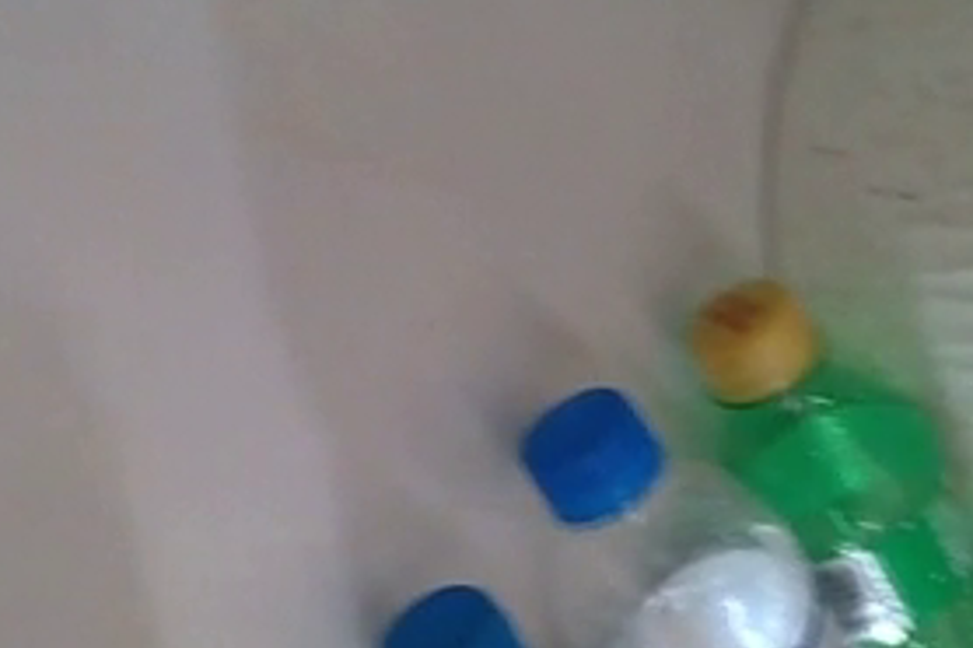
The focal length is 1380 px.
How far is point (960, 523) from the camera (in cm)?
36.2
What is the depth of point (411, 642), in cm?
29.3
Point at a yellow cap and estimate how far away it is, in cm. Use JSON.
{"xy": [757, 338], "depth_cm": 34.0}
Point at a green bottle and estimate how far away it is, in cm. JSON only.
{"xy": [841, 457], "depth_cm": 35.1}
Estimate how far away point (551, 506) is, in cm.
31.8
